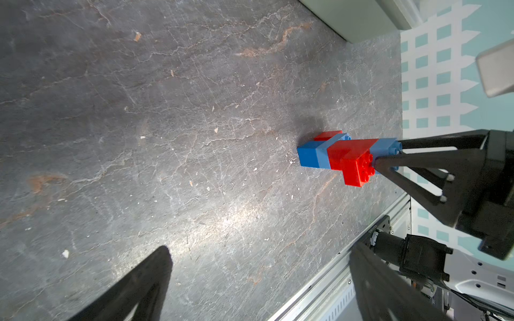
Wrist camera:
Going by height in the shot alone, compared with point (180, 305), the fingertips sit higher.
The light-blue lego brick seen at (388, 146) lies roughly 20.4 centimeters from the fingertips.
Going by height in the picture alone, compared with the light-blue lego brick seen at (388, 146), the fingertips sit lower.
